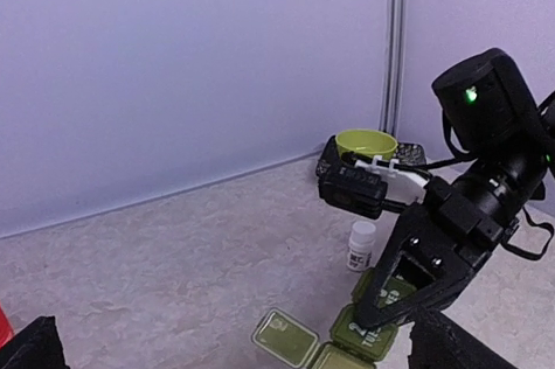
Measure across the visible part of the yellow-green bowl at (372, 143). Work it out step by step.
Physical span ~ 11.2 cm
Edges: (336, 141), (397, 146)
Span in the image = sqrt((397 - 336)**2 + (146 - 141)**2) = 61 px
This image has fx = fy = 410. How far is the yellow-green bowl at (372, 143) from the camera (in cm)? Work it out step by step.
Distance = focal length * physical span / span in the image = 410 * 11.2 / 61 = 75.3 cm
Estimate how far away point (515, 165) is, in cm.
26.3
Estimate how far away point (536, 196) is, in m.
0.283
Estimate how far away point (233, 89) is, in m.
0.710
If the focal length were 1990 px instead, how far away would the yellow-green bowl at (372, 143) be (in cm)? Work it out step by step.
Distance = focal length * physical span / span in the image = 1990 * 11.2 / 61 = 365.4 cm
